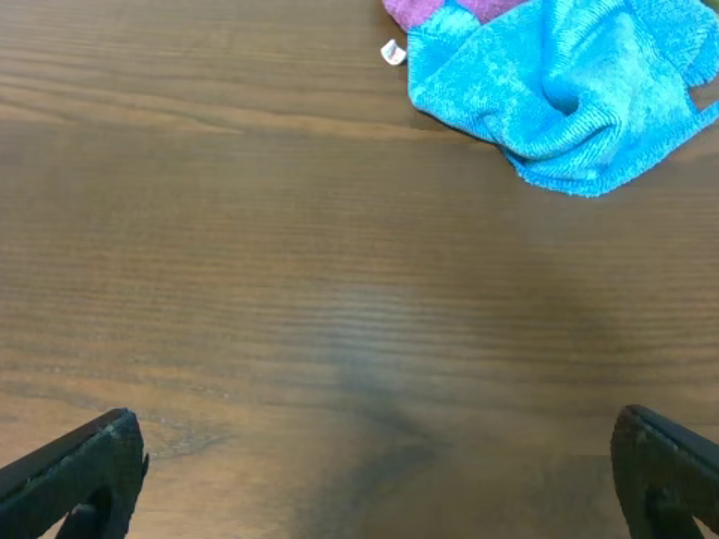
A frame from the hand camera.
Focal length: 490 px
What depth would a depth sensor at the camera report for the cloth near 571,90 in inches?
around 9.8 inches

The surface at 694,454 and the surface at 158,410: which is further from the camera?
the surface at 158,410

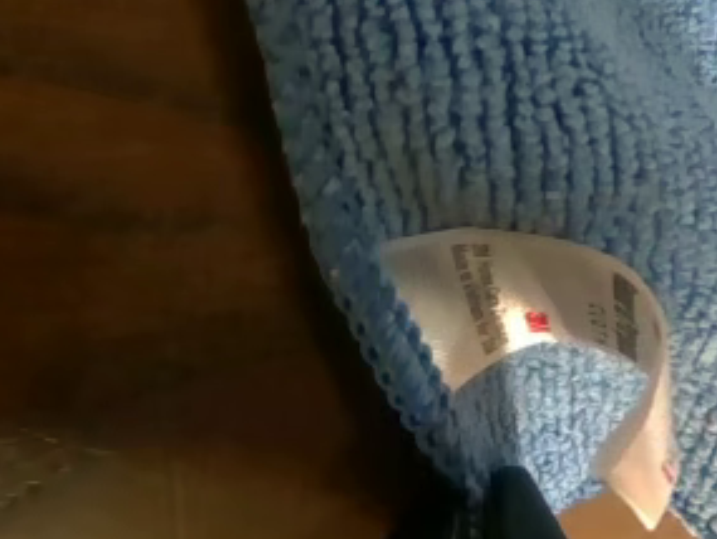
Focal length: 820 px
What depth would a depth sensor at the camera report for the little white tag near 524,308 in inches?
around 3.3 inches

